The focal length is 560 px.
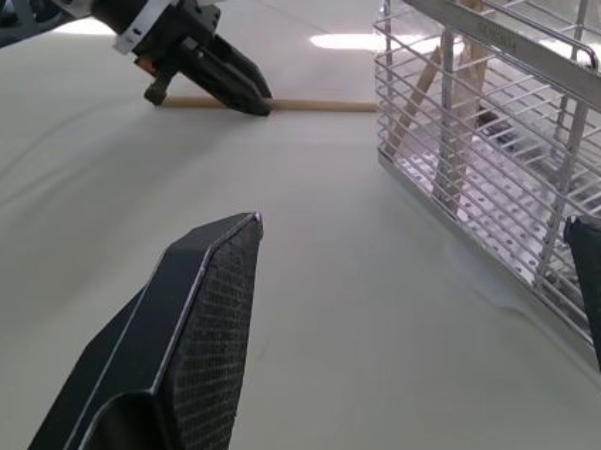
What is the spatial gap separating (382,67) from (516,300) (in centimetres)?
14.5

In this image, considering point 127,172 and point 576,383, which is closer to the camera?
point 576,383

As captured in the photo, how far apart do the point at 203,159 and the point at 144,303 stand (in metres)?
0.335

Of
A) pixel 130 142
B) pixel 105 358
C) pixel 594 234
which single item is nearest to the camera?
pixel 105 358

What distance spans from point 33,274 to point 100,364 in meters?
0.304

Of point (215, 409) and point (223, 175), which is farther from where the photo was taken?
point (223, 175)

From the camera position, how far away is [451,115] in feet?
0.920

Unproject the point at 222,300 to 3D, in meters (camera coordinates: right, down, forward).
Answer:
(-0.011, 0.010, 0.079)

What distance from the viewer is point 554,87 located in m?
0.196

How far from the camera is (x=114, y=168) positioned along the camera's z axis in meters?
0.399

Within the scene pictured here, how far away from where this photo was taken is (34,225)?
0.366 meters

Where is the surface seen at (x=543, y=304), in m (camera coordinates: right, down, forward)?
(0.121, 0.040, 0.274)

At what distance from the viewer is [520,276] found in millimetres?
283

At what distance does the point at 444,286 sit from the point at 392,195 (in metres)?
0.076

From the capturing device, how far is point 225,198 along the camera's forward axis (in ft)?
1.198

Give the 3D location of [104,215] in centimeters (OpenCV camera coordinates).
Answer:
(-12.6, -0.7, 36.6)

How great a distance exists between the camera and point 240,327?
0.288ft

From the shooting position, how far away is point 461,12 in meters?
0.220

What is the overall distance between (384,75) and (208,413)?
279 millimetres

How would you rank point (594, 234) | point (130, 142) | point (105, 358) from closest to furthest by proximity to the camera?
point (105, 358) → point (594, 234) → point (130, 142)

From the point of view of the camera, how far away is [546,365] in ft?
0.850

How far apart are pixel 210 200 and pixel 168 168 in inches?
1.97

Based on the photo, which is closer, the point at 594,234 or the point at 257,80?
the point at 594,234
